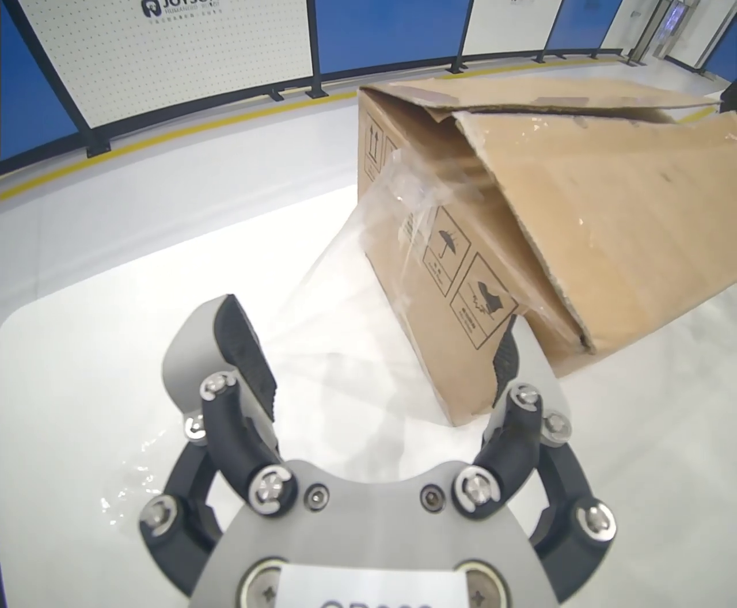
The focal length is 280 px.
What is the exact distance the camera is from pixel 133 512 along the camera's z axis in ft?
0.606

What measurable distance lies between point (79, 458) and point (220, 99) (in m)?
2.254

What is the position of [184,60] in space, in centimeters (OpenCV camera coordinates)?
(-109.9, -140.2, 146.3)

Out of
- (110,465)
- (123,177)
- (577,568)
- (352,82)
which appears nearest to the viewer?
(577,568)

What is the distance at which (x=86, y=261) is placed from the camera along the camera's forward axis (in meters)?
1.067

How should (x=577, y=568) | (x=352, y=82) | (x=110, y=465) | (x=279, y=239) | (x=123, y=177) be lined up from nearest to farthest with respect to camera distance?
(x=577, y=568) → (x=110, y=465) → (x=279, y=239) → (x=123, y=177) → (x=352, y=82)

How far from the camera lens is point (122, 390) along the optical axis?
0.749ft

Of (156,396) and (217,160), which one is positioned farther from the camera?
(217,160)

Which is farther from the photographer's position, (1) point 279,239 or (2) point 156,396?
(1) point 279,239

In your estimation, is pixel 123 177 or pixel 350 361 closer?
pixel 350 361

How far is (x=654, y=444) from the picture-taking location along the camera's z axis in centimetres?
22.9

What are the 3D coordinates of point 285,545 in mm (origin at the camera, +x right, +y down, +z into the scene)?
(-21, 56, 61)

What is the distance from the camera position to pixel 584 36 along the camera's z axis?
307.4 centimetres

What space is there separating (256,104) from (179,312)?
2220mm

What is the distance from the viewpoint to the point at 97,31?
1.149 m

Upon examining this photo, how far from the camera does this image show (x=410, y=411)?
0.235m

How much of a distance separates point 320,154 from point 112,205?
1.085m

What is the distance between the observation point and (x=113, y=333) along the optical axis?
25.5 centimetres

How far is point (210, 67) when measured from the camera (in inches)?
61.51

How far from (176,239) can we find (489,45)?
329.9 cm

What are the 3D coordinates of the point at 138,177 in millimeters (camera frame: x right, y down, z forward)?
(-1243, -665, 1371)

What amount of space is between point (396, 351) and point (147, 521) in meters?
0.213

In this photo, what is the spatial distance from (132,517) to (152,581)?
1.79 inches
